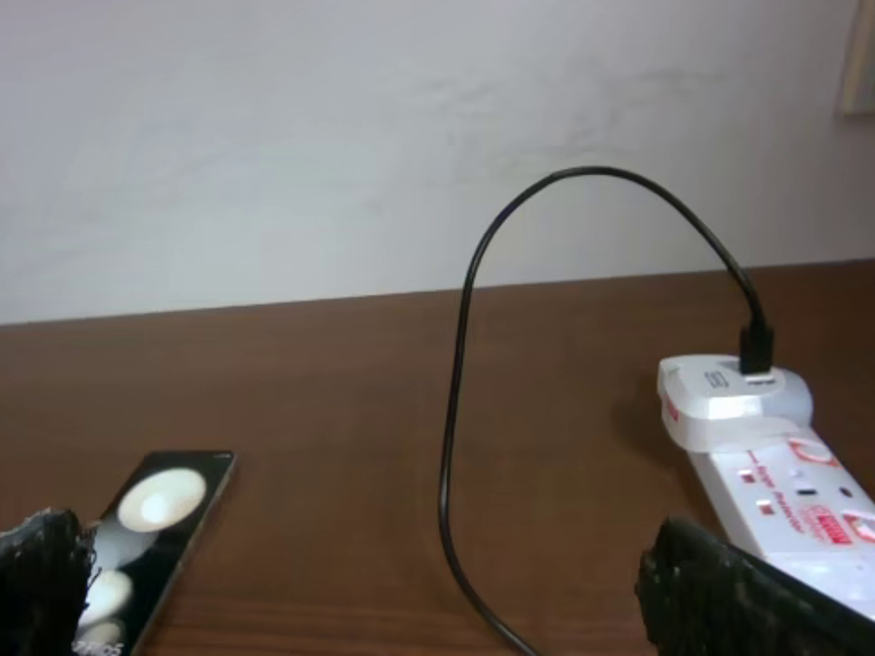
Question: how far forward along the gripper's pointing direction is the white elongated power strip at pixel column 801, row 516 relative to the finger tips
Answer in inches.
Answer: 5.9 in or so.

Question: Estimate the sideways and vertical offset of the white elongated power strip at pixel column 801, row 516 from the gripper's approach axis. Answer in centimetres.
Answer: It's 20.7 cm right and 13.0 cm down in the gripper's frame.

